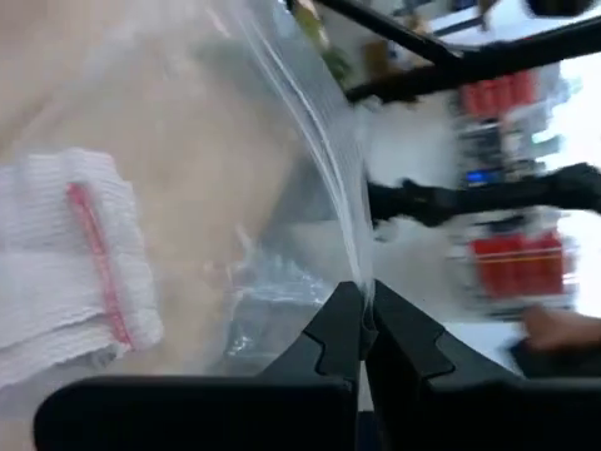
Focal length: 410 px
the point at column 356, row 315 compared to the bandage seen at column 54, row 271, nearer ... The point at column 356, row 315
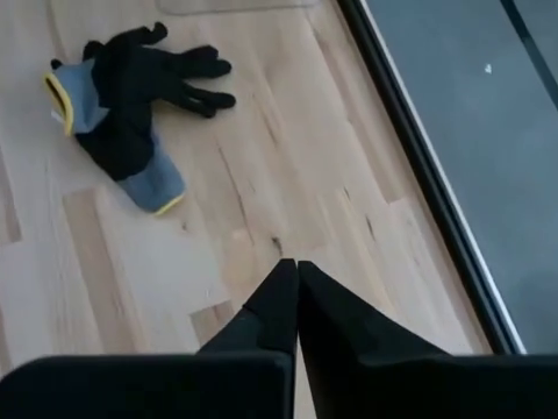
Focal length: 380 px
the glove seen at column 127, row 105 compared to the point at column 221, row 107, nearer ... The glove seen at column 127, row 105
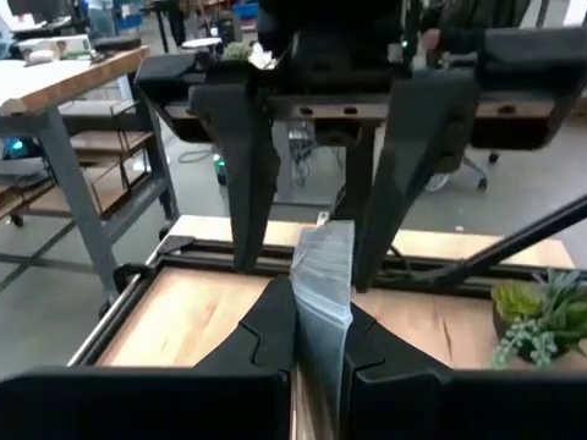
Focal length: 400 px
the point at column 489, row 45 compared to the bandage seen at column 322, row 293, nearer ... The bandage seen at column 322, row 293
